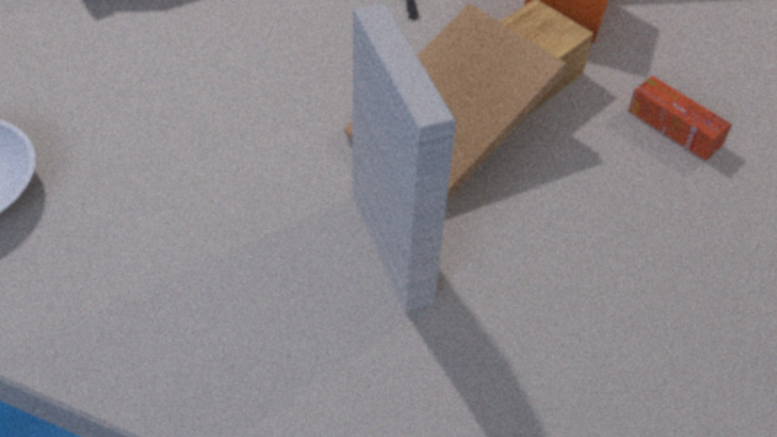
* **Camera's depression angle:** 51 deg
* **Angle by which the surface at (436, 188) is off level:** 90 deg
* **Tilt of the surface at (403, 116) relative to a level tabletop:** 89 deg
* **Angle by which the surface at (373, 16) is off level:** 0 deg
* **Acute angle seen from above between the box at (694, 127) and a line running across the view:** 46 deg
